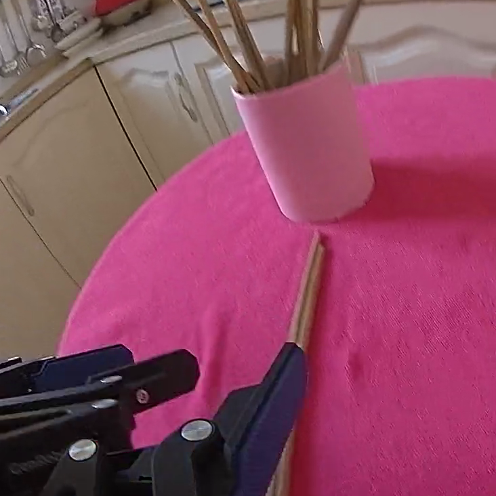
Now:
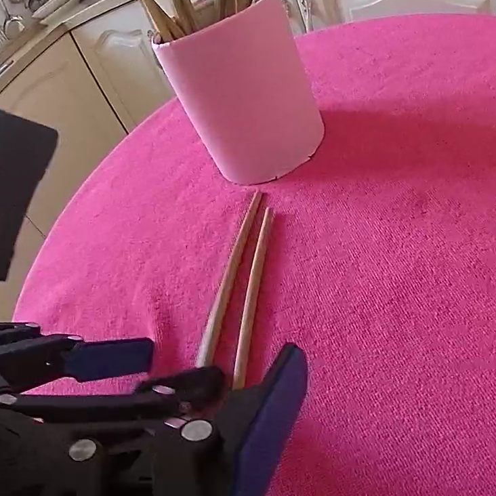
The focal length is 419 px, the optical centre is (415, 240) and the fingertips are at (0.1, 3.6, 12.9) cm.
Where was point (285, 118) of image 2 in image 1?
[347, 168]
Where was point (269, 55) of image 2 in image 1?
[338, 114]
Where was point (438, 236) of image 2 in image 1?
[480, 267]
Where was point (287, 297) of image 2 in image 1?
[357, 316]
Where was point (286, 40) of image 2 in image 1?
[351, 102]
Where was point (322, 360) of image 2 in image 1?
[391, 363]
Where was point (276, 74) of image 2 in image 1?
[342, 130]
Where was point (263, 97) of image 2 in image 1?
[331, 149]
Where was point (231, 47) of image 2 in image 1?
[304, 104]
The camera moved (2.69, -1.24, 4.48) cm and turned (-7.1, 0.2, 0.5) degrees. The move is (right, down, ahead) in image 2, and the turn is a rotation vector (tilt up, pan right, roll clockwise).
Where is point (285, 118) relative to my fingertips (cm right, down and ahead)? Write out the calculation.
Same point in image 1: (347, 168)
Lens distortion: too large to triangulate
Estimated depth: about 22.5 cm
Right of the camera: about -7.5 cm
Down from the camera: about -7.0 cm
From the fingertips = (right, down, depth) - fingertips = (-7.5, -7.0, 22.5) - (0.1, 3.6, 12.9) = (-7.6, -10.6, 9.6) cm
If I closed now, would that point be between the fingertips? no
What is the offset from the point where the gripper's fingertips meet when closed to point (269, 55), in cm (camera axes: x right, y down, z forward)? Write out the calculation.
Same point in image 1: (338, 114)
Lens distortion: too large to triangulate
Estimated depth: about 19.5 cm
Right of the camera: about -7.7 cm
Down from the camera: about -9.7 cm
From the fingertips = (right, down, depth) - fingertips = (-7.7, -9.7, 19.5) - (0.1, 3.6, 12.9) = (-7.8, -13.3, 6.6) cm
If I closed now, would that point be between the fingertips? no
